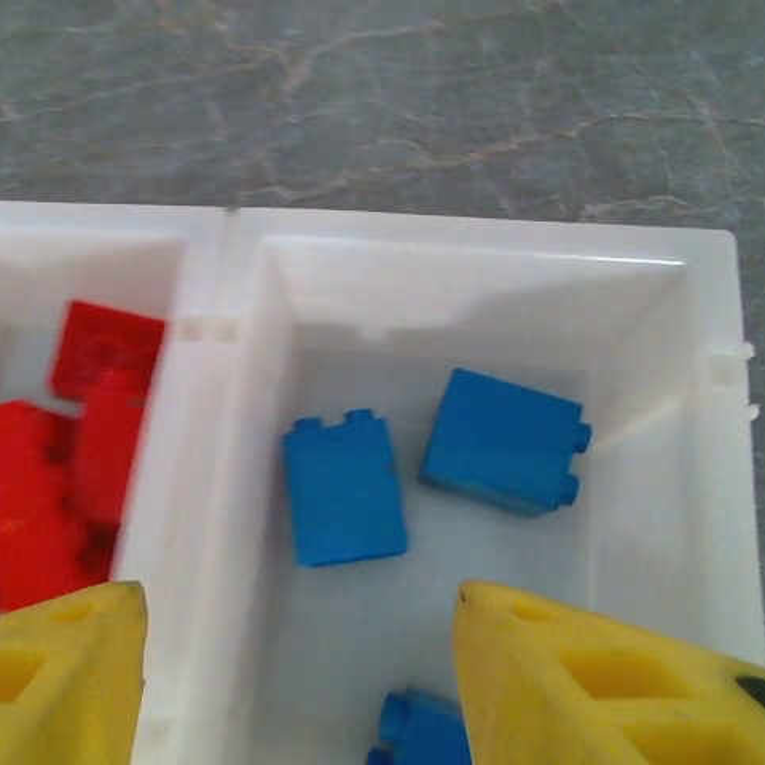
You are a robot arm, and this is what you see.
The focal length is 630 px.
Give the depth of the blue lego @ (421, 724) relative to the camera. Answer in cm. 15.8 cm
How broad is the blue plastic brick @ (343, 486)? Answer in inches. 1.2 in
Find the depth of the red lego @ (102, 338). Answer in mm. 210 mm
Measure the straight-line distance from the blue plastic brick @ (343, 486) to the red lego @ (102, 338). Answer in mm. 95 mm
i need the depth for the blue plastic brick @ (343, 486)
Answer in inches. 7.1 in
